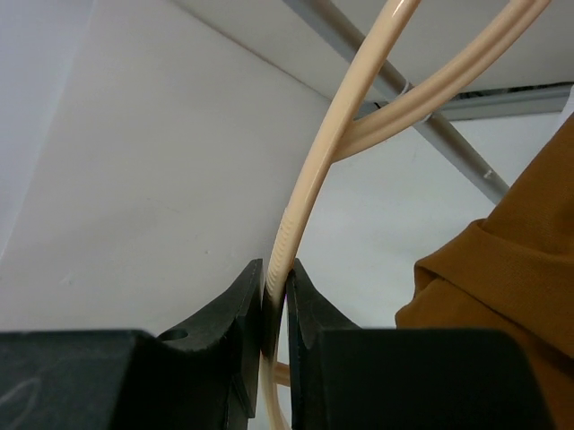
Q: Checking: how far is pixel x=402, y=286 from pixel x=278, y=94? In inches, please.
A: 20.0 inches
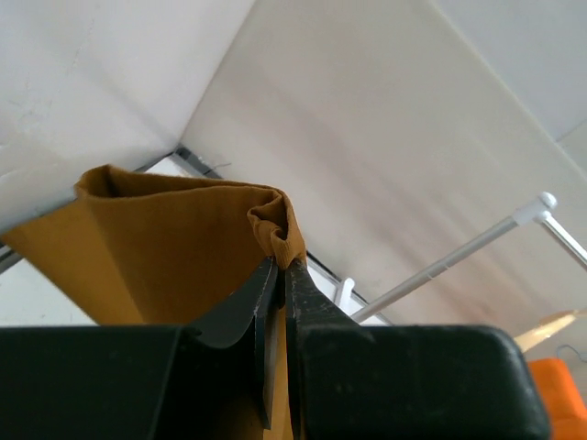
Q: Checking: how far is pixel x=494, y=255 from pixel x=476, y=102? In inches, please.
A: 14.6 inches
